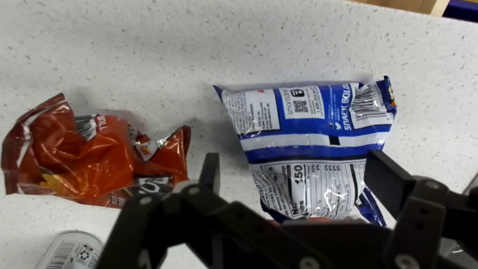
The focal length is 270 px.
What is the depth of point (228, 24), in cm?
20.3
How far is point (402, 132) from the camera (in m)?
0.256
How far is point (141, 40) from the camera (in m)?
0.206
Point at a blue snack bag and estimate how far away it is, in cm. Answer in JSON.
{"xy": [309, 128], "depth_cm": 21.9}
